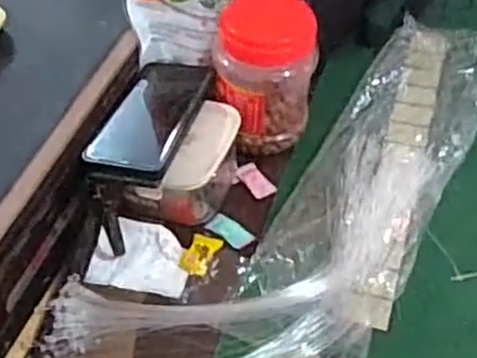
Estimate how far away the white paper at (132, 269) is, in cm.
61.9
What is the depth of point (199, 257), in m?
0.608
